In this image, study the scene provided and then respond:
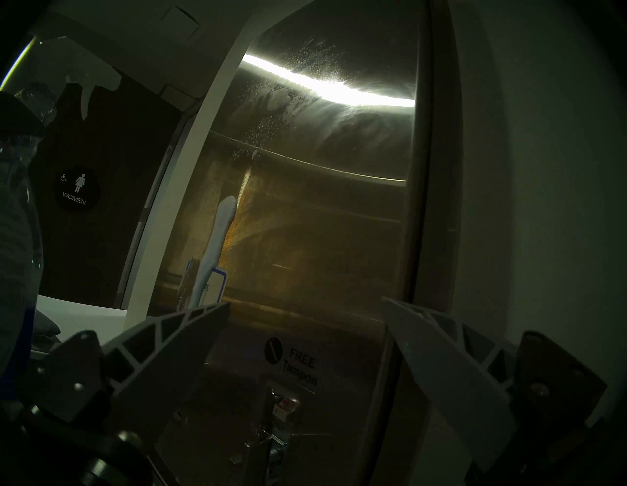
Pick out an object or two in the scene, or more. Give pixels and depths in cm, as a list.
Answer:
- blue-edged white sticker (217, 281): 20.8 cm

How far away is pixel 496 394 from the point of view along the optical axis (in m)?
0.05

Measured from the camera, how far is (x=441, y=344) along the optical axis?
7.0cm

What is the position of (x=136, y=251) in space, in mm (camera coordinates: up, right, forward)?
(-77, -1270, 1623)

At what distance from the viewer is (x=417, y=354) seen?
0.266ft

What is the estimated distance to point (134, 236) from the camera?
159.8cm

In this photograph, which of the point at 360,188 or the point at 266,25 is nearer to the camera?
the point at 360,188

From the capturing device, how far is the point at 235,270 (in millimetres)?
198

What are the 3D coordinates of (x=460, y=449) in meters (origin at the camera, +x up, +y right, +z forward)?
(-0.127, 0.092, 0.114)

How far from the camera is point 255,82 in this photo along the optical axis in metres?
0.30

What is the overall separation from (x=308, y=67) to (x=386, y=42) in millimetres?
87

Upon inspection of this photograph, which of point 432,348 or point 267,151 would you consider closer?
point 432,348

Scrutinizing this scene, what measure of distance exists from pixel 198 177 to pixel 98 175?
65.33 inches

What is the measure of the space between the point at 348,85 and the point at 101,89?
79.15 inches

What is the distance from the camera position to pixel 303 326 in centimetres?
14.1

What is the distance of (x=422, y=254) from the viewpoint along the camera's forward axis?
162 mm

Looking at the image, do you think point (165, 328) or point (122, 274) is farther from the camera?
point (122, 274)

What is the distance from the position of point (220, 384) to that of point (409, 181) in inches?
7.61
